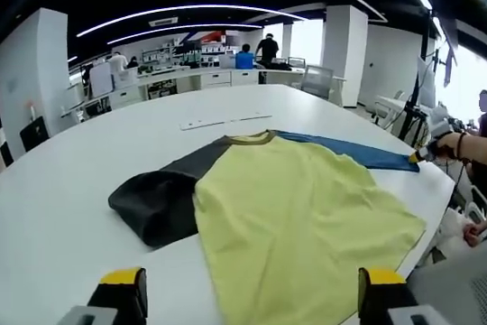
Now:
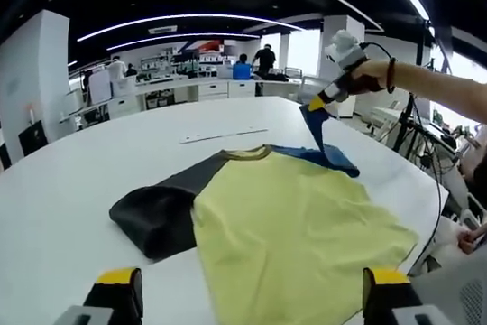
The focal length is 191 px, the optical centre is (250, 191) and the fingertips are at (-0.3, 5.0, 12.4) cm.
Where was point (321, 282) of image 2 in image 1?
[328, 268]
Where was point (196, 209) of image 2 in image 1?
[197, 194]
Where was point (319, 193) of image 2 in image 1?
[324, 177]
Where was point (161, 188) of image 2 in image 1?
[163, 173]
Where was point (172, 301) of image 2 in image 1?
[173, 291]
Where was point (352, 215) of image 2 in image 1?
[358, 199]
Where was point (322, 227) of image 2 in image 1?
[328, 211]
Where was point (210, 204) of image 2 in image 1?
[212, 189]
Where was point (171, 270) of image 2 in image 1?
[172, 258]
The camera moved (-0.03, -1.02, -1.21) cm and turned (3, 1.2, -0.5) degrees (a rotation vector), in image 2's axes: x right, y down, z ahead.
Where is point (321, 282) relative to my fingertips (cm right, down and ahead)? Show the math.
Same point in image 1: (328, 268)
Lens distortion: too large to triangulate
Depth ≈ 21.1 cm
Right of the camera ≈ 9.0 cm
Down from the camera ≈ 11.5 cm
Offset = (right, down, depth) - fingertips = (9.0, 11.5, 21.1) - (-0.3, 5.0, 12.4) = (9.3, 6.5, 8.7) cm
Between the fingers? no
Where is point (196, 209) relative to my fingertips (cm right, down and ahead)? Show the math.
Same point in image 1: (197, 194)
Lens distortion: small
Corrected for the turn = (197, 194) rotated by (-3, -1.2, 0.5) degrees = (192, 204)
Disparity in y = 204 - 209 = -5 px, too small to triangulate
Depth ≈ 30.0 cm
Right of the camera ≈ -8.7 cm
Down from the camera ≈ 3.0 cm
Offset = (right, down, depth) - fingertips = (-8.7, 3.0, 30.0) - (-0.3, 5.0, 12.4) = (-8.4, -2.0, 17.6) cm
Between the fingers? no
